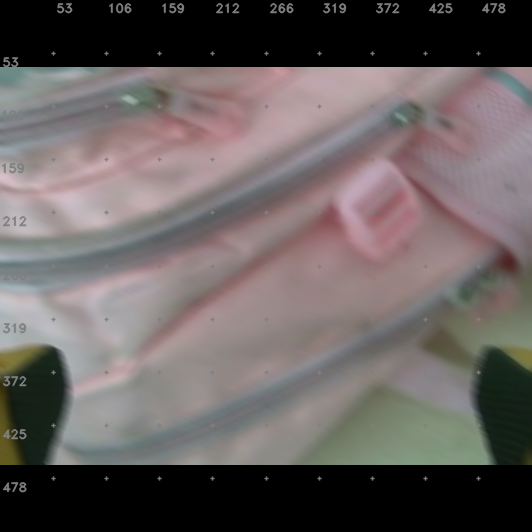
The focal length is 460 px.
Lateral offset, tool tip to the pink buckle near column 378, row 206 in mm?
39 to the right
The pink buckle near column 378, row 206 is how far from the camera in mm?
175
